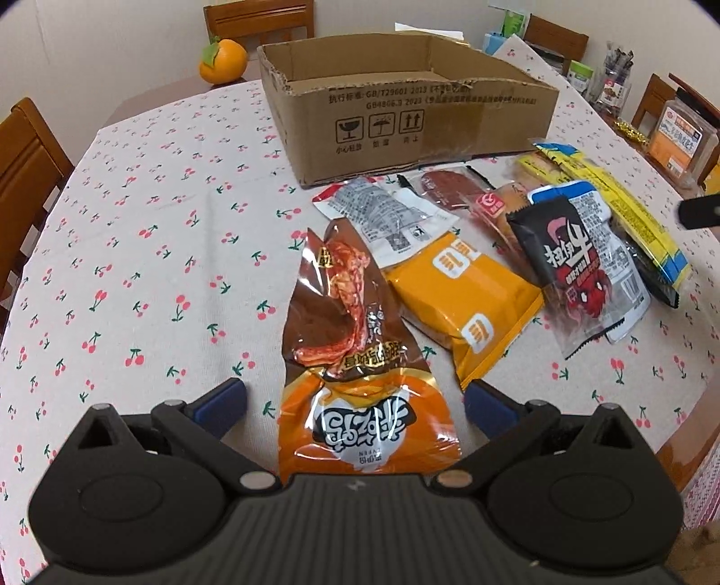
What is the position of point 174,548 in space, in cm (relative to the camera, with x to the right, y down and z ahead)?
(-2.9, 3.9, 3.7)

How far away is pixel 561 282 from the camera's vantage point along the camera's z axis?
0.512 feet

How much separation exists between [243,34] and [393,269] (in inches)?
46.59

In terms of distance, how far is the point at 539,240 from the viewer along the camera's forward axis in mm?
161

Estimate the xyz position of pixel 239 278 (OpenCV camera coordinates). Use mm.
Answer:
(-69, -14, 189)

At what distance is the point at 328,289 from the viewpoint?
15.5 cm

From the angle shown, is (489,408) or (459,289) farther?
(459,289)

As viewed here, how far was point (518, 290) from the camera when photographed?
0.15m

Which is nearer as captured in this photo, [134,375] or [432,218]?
[134,375]

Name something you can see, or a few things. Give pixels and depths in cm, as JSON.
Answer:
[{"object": "box", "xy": [405, 122], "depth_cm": 21.6}, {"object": "orange bag", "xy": [360, 396], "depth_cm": 13.6}]

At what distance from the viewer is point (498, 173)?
10.17 inches

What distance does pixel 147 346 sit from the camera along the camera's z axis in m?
0.16

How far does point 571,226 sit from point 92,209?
0.39 meters

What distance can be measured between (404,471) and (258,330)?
10.0 cm

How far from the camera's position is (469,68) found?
329 mm

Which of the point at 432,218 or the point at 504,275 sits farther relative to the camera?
the point at 432,218

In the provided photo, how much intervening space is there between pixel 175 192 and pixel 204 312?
13.6 cm

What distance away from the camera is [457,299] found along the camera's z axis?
150 millimetres
